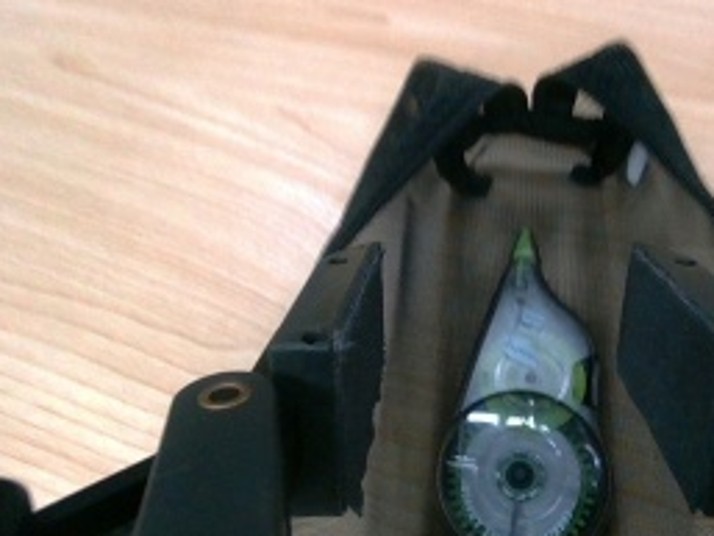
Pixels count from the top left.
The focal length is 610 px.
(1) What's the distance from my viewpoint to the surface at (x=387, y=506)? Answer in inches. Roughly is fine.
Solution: roughly 7 inches
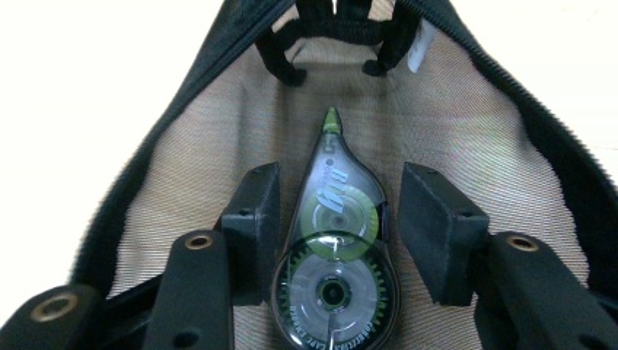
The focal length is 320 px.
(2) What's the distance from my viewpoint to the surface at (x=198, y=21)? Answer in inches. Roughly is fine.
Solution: roughly 7 inches
